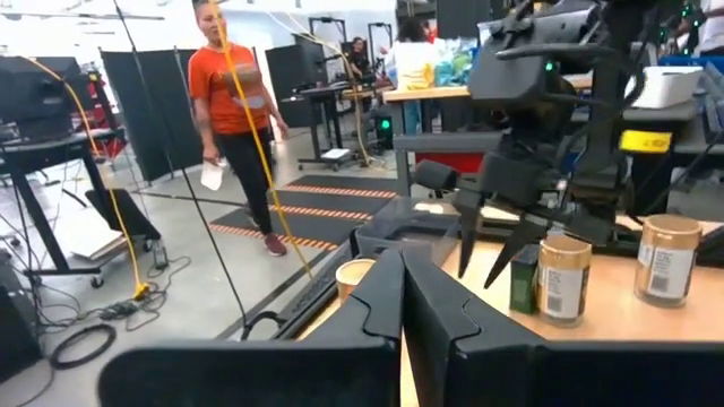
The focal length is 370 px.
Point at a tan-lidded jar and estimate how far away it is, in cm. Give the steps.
Position in the image: (672, 231)
Edges: (658, 306), (675, 215)
Size in the image = √((675 - 658)² + (306 - 215)²) = 93 px
True size ≈ 12.3 cm
Distance from the camera = focal length × true size / size in the image = 370 × 12.3 / 93 = 48.9 cm
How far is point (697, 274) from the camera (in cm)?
53.5
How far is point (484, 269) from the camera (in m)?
0.621
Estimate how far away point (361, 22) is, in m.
5.407
